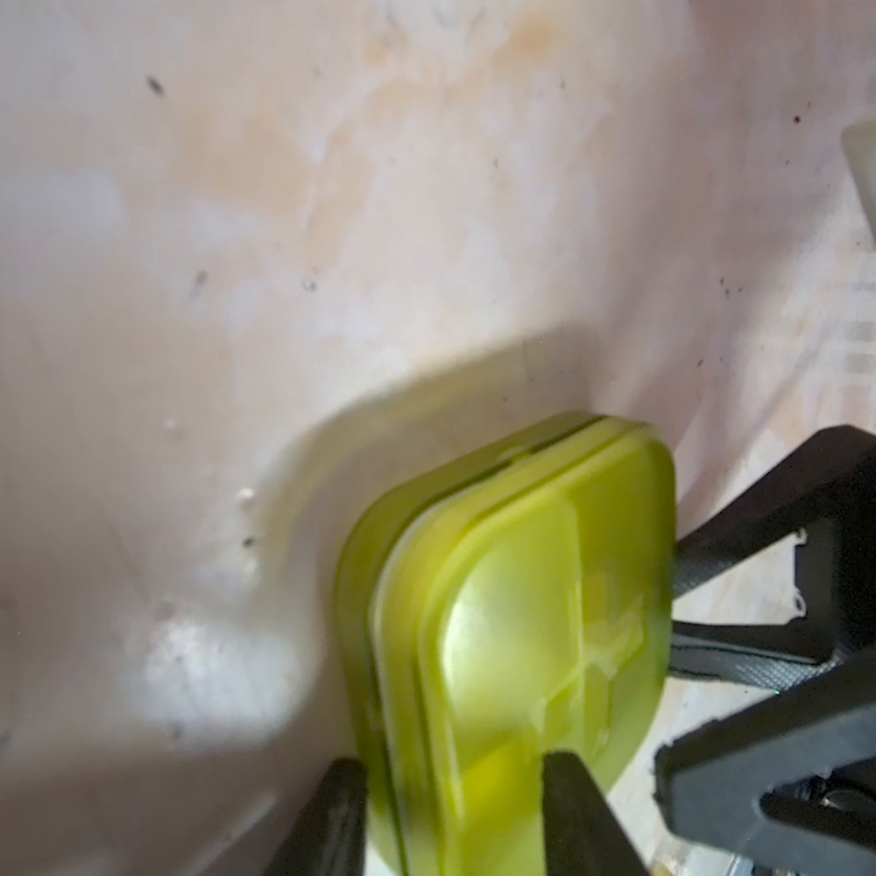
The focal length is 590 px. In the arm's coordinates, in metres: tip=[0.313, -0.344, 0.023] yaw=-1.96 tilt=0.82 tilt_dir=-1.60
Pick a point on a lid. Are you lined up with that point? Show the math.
Lid: at (518, 651)
Going straight down, the gripper lands at: (447, 785)
Error right in the image ≈ 0.007 m
Error up in the image ≈ 0.023 m
Image right, in the arm's axes = (cos(yaw), sin(yaw)) = (cos(-1.96), sin(-1.96)) = (-0.379, -0.925)
Image up, in the arm's axes = (-sin(yaw), cos(yaw)) = (0.925, -0.379)
Move = error right · image right + error up · image up = 0.007 · (-0.379, -0.925) + 0.023 · (0.925, -0.379) = (0.019, -0.015) m
New position = tip + move = (0.313, -0.344) + (0.019, -0.015) = (0.332, -0.359) m
Distance to move = √(0.019² + (-0.015)²) = 0.024 m
Lined up (within 0.02 m)? 0.024 ≥ 0.02, so no
